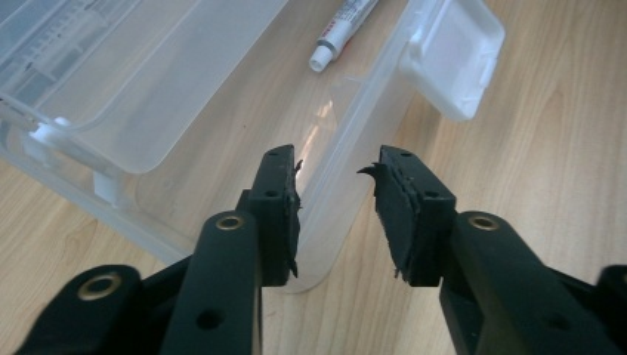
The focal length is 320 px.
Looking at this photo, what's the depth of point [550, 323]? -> 4.9 cm
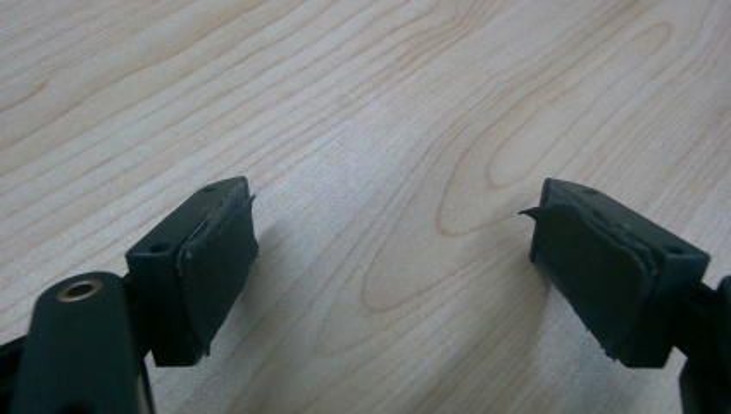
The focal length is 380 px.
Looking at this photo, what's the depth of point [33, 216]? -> 10.8 cm
